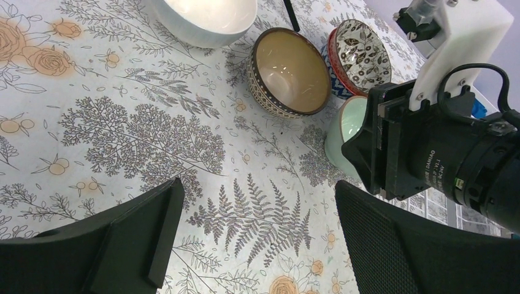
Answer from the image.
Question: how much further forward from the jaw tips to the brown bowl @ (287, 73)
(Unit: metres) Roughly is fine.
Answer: 0.23m.

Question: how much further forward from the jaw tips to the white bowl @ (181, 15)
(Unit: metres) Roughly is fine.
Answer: 0.17m.

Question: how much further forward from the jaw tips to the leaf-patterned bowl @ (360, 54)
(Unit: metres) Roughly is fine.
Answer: 0.31m.

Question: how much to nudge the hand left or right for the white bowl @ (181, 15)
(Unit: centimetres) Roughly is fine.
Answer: Left 7cm.

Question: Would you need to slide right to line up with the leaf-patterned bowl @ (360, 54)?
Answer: Yes.

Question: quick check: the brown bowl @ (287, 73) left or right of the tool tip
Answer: Right.

